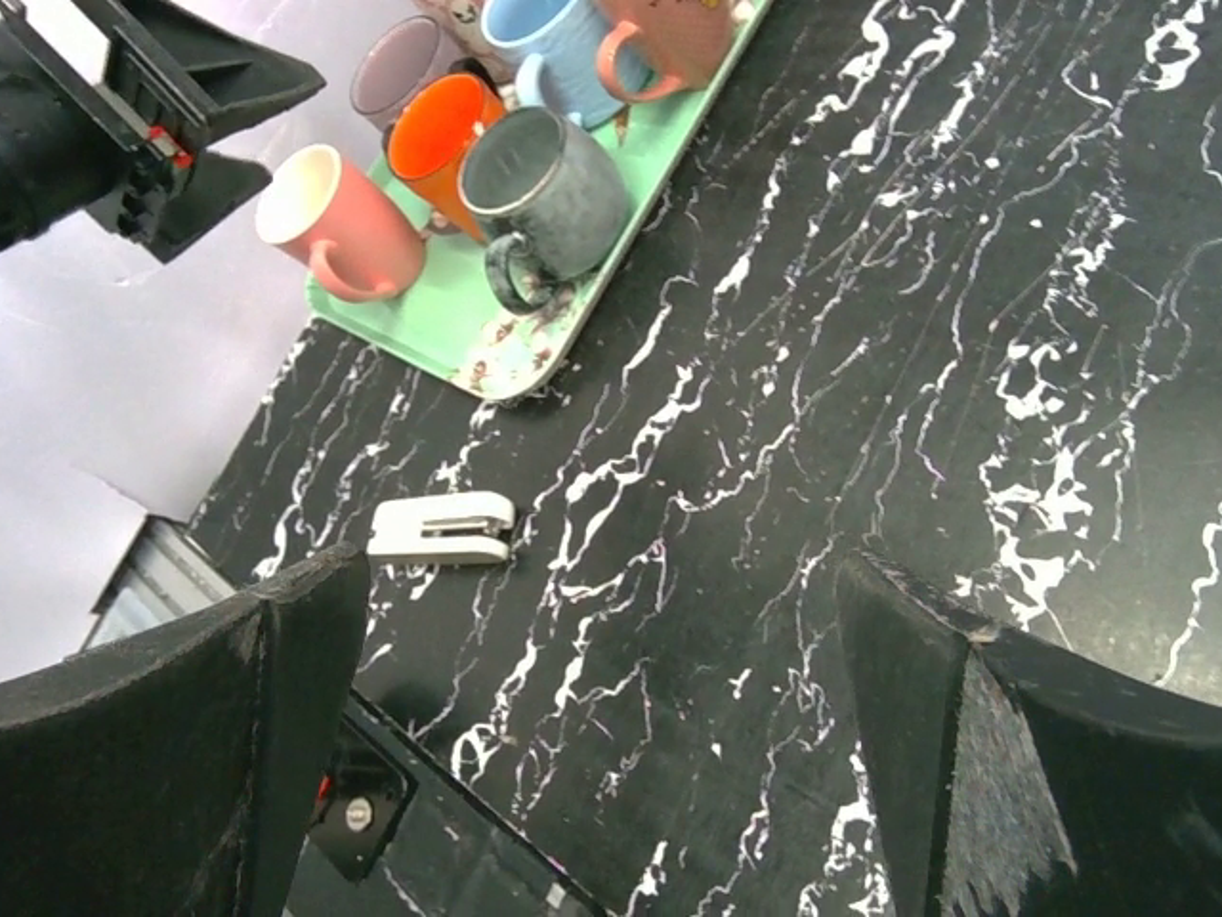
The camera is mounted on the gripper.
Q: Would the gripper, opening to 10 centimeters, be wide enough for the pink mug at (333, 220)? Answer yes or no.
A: yes
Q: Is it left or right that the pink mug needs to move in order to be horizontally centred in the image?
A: right
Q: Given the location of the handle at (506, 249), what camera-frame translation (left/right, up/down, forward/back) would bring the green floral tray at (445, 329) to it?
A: right: 6.5 centimeters, up: 2.9 centimeters, back: 11.9 centimeters
